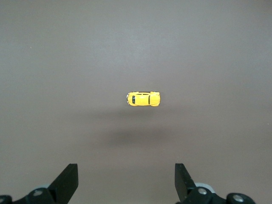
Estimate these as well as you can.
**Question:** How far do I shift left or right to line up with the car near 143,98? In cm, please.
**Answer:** 3.0 centimeters to the right

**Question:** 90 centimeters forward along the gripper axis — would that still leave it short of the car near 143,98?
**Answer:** no

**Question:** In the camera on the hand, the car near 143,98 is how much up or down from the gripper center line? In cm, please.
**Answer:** 4.6 centimeters up

